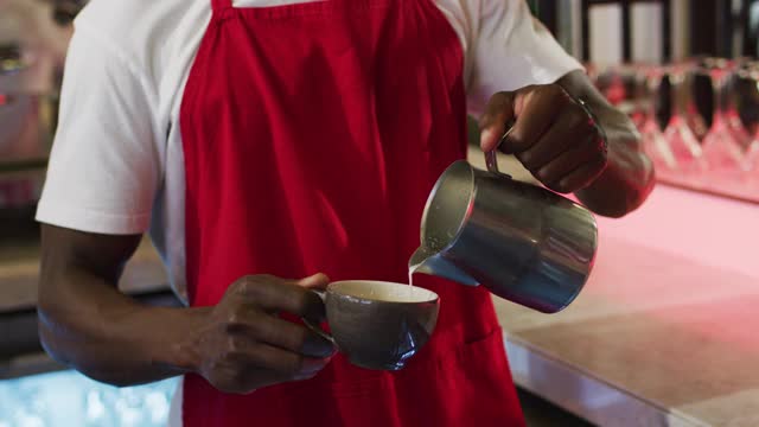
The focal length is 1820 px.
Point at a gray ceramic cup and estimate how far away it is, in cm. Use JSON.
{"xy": [380, 320], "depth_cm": 137.9}
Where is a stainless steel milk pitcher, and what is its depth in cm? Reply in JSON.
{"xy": [506, 237], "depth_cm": 145.7}
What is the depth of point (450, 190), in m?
1.475
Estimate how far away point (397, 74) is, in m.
1.642
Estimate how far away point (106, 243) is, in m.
1.600
